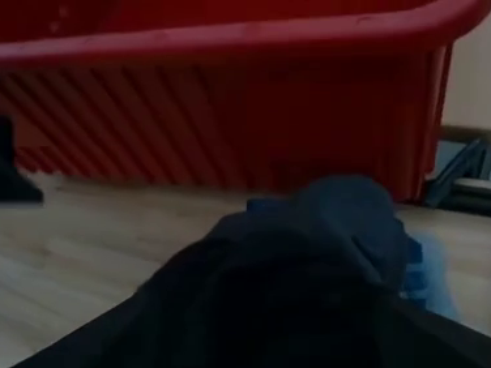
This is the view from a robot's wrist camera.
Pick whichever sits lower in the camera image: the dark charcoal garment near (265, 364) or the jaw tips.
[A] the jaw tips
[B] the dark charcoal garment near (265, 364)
[B] the dark charcoal garment near (265, 364)
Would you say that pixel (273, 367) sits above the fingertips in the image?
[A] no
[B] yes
[A] no
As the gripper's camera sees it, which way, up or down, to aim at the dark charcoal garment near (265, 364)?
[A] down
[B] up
[A] down
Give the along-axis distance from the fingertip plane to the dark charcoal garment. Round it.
2 in
